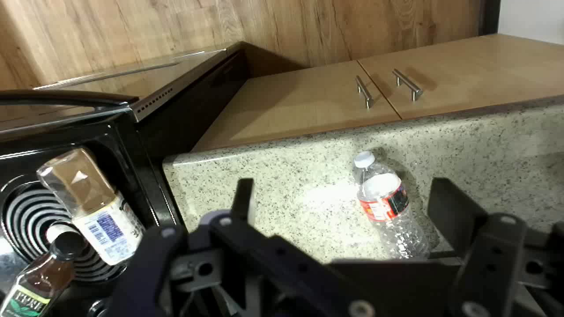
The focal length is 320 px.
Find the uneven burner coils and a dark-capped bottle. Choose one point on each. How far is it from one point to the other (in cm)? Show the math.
Uneven burner coils: at (24, 215), depth: about 50.7 cm
Dark-capped bottle: at (44, 279), depth: about 48.3 cm
Difference in the image plane: about 10.3 cm
Depth difference = 50.7 - 48.3 = 2.4 cm
Straight-line distance = sqrt(difference in the image plane^2 + depth difference^2) = sqrt(10.3^2 + 2.4^2) = 10.6 cm
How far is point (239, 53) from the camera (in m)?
1.200
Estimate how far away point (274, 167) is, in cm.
50.9
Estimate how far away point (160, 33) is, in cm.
126.6
